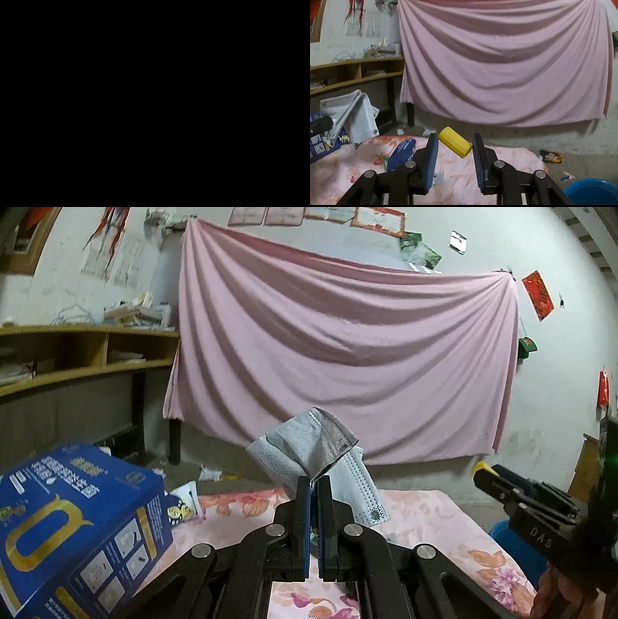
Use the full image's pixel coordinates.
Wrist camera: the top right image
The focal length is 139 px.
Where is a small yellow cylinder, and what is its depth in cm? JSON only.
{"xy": [455, 145], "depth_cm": 11.4}
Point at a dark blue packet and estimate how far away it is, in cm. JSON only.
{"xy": [401, 155], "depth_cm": 23.3}
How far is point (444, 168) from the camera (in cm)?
24.0
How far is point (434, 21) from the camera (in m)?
0.988
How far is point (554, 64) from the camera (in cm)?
74.7
